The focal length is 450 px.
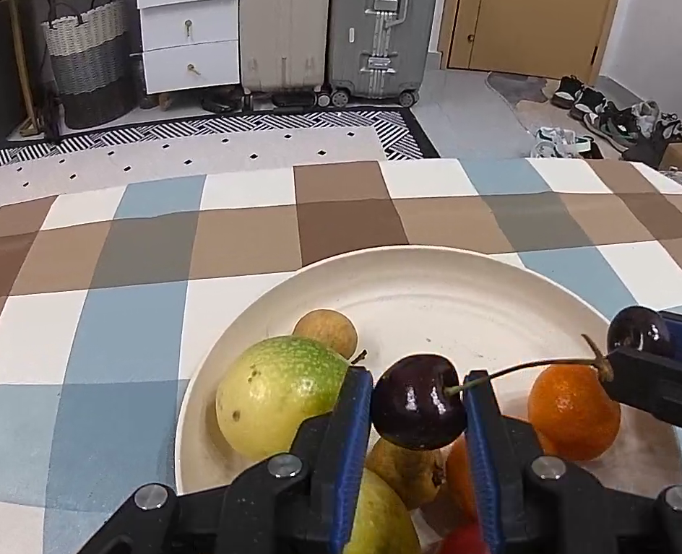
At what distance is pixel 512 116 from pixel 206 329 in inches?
79.48

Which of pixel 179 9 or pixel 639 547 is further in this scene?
pixel 179 9

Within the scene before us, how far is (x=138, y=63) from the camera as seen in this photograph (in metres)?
1.67

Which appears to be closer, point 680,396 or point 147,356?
point 680,396

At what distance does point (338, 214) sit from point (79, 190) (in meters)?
1.25

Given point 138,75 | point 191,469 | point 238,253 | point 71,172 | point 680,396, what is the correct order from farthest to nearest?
point 138,75, point 71,172, point 238,253, point 191,469, point 680,396

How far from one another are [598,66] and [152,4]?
2.78m

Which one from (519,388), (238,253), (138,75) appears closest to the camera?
(519,388)

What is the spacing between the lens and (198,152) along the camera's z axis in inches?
56.27

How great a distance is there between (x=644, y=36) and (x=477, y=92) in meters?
1.28

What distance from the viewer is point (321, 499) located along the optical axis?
0.07 meters

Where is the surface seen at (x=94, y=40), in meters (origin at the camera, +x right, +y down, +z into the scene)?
(-1.050, -0.929, 1.419)

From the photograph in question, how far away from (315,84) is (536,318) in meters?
1.80

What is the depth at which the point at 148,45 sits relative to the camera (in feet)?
4.94

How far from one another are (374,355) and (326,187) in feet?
0.56

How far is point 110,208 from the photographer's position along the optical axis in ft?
1.11

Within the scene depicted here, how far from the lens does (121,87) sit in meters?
1.65

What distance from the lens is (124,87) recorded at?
166.0cm

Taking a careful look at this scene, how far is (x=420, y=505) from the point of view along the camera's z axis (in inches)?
6.27

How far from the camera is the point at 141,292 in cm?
27.1

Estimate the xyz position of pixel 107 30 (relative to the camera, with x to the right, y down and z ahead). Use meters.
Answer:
(-1.014, -0.982, 1.447)

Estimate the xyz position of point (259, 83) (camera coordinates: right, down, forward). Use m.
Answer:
(-0.371, -0.808, 1.742)
